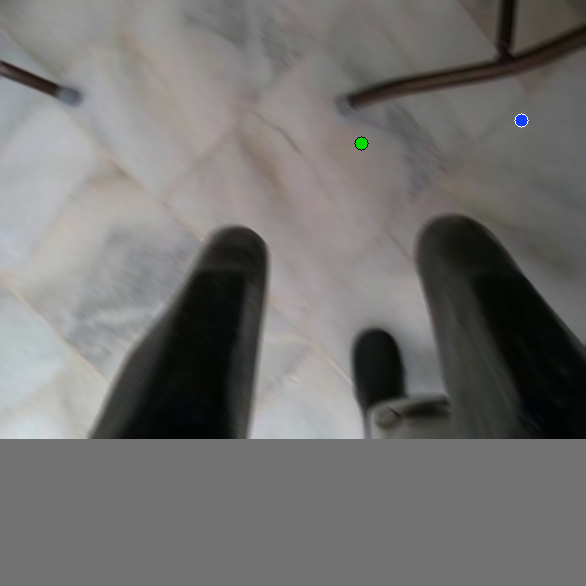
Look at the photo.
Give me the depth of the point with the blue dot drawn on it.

66.4 centimetres

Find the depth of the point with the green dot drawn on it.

68.5 centimetres

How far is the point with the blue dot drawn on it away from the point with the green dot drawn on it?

24.3 centimetres

